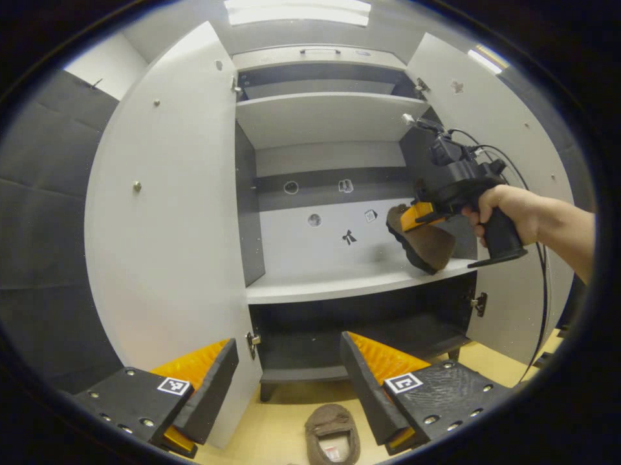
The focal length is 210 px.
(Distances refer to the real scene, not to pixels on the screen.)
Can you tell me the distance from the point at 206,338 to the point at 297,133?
0.61m

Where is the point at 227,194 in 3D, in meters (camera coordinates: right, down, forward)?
(-0.128, -0.068, 0.297)

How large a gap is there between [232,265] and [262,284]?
15.7 centimetres

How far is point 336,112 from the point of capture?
0.46 metres

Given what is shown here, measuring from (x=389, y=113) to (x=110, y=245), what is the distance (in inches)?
25.63

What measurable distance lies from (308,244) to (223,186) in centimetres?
36.1

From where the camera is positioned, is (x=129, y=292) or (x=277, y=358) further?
(x=277, y=358)

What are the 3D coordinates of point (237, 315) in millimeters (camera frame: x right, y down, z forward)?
(-101, 137, 262)

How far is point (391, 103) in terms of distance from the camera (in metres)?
0.41

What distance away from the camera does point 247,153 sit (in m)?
0.51

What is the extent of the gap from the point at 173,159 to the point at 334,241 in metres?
0.51

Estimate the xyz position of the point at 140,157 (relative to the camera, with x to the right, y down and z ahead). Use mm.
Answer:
(-125, -66, 106)

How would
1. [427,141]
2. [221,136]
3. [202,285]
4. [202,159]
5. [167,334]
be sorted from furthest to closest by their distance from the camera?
[427,141]
[221,136]
[202,159]
[202,285]
[167,334]

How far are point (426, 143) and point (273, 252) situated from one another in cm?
58.7

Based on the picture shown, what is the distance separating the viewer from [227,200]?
11.58 inches

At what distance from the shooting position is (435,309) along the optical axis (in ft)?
1.56

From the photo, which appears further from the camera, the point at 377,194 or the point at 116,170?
the point at 377,194

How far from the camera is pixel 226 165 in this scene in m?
0.30

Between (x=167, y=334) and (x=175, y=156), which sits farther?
(x=175, y=156)

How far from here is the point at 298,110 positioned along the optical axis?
439 millimetres

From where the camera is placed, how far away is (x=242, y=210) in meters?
0.43

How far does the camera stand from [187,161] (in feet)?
0.60

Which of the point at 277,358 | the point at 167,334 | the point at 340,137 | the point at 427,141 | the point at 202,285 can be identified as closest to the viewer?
the point at 167,334
